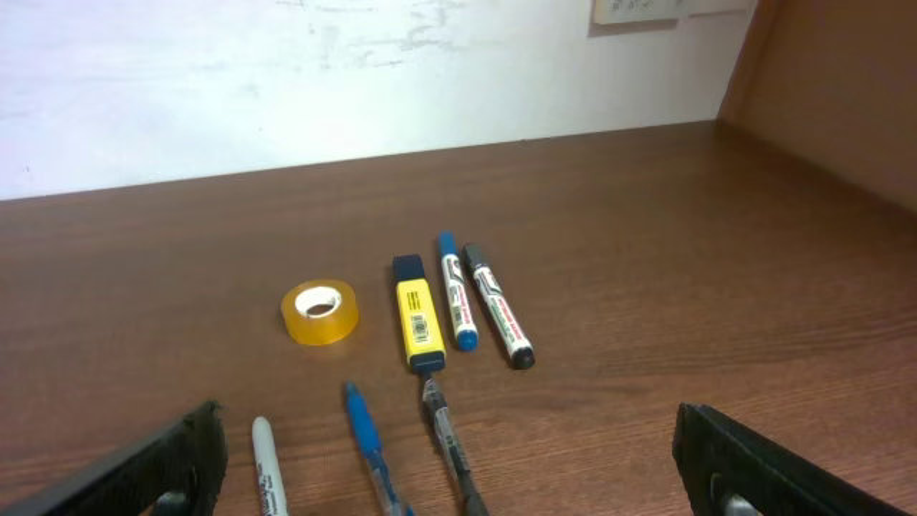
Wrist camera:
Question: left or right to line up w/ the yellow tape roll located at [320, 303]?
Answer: Left.

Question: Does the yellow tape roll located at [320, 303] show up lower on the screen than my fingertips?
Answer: No.

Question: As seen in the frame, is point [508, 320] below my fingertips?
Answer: No.

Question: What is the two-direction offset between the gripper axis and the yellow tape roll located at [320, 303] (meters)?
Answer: 0.103 m to the left and 0.107 m down.

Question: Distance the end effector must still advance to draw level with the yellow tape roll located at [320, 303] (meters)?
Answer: 0.233 m.

